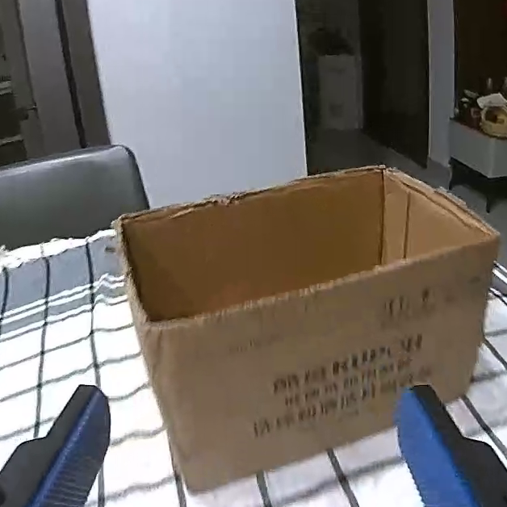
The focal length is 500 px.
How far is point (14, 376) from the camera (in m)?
0.448
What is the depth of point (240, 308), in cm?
25.4
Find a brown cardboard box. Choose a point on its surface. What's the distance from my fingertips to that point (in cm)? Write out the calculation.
Where the fingertips would meet: pixel (252, 393), depth ≈ 13.1 cm
Brown cardboard box: pixel (288, 311), depth ≈ 26.3 cm
Forward = object depth - fingertip depth = 26.3 - 13.1 = 13.2 cm
Right of the fingertips ≈ 1.9 cm
Down from the fingertips ≈ -1.0 cm
Straight-line distance = √(forward² + right² + down²) = √(13.2² + 1.9² + (-1.0)²) = 13.4 cm
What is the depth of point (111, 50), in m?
1.276
